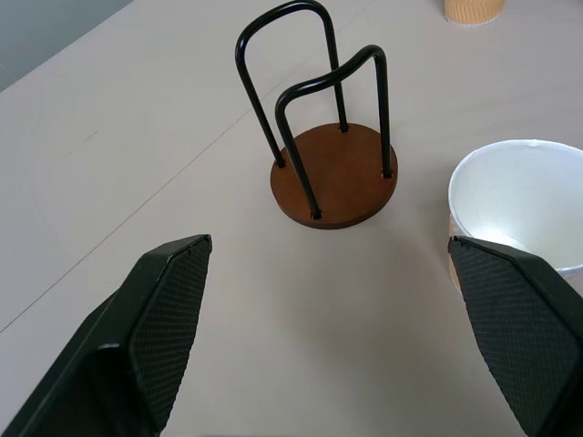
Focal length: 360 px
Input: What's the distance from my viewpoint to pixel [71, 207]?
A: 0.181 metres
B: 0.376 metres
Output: B
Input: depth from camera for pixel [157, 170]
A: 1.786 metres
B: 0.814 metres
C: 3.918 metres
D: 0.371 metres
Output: D
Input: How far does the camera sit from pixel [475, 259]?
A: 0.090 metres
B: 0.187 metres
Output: A
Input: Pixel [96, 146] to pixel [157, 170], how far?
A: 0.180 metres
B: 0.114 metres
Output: B
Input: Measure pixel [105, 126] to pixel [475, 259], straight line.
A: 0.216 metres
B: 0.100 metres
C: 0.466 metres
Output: C
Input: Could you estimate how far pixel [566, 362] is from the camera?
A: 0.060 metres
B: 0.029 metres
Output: A
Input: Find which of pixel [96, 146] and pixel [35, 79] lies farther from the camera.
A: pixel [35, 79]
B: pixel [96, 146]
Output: A
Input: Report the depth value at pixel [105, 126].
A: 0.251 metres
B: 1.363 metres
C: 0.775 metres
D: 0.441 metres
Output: D
